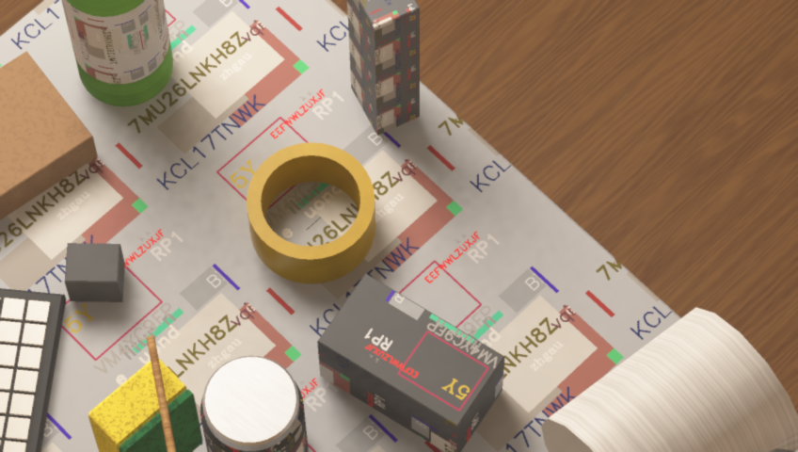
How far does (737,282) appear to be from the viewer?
10.532 feet

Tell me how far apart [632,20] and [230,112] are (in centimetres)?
117.7

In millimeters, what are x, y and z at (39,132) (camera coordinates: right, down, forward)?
(-279, -72, 2205)

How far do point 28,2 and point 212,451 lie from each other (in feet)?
4.572

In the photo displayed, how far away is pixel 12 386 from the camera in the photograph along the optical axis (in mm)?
2145

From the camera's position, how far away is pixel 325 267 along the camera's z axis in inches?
85.33

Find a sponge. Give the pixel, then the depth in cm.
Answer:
(141, 415), 175.4 cm

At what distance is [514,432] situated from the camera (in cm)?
214.3

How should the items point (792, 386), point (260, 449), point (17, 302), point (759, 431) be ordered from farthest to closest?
point (792, 386) → point (17, 302) → point (260, 449) → point (759, 431)

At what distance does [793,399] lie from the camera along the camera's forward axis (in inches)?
124.10

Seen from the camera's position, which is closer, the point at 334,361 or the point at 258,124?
the point at 334,361

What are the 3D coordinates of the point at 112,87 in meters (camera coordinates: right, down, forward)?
(-0.224, -0.108, 2.225)

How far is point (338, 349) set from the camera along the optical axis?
6.869 ft

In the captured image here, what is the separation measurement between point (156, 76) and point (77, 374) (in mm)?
246

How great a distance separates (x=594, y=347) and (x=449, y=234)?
0.475ft

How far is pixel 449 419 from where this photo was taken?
6.794 ft

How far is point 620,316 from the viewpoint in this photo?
2.181 meters

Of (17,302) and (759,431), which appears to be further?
(17,302)
